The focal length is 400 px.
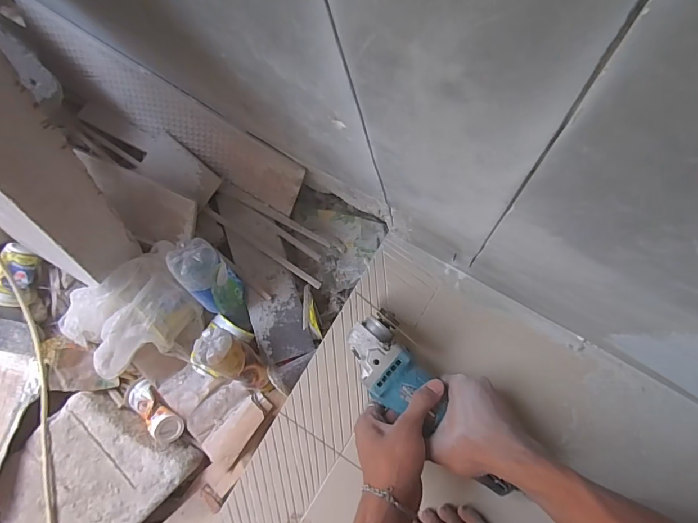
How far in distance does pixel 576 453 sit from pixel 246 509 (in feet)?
1.417

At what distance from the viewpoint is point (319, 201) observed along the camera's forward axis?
664 millimetres

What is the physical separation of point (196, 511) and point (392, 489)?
14.83 inches

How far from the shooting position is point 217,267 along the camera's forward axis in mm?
539

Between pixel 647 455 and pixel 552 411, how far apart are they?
0.378 feet

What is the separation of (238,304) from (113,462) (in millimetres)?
283

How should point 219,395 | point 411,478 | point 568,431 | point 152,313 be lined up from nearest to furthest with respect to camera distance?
1. point 411,478
2. point 568,431
3. point 152,313
4. point 219,395

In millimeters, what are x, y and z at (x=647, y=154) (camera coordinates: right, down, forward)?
(115, -41, 155)

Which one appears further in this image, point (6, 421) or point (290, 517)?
point (6, 421)

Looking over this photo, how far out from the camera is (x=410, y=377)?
0.449m

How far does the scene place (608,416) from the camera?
47.5 cm

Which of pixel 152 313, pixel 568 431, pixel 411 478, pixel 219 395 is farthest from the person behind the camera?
pixel 219 395

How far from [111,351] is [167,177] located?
25.4cm

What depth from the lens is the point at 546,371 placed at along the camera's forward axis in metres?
0.494

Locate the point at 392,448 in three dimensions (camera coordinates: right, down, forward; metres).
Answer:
(0.043, 0.187, 0.394)

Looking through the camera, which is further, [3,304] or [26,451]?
[3,304]

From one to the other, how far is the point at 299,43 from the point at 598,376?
0.491 m

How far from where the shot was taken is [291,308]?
61.6 cm

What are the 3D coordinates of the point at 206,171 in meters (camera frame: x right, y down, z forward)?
(-0.203, -0.128, 0.595)

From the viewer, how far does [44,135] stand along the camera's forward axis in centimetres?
37.4

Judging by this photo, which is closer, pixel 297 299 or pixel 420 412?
pixel 420 412

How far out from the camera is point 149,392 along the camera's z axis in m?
0.612

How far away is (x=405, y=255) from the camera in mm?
557
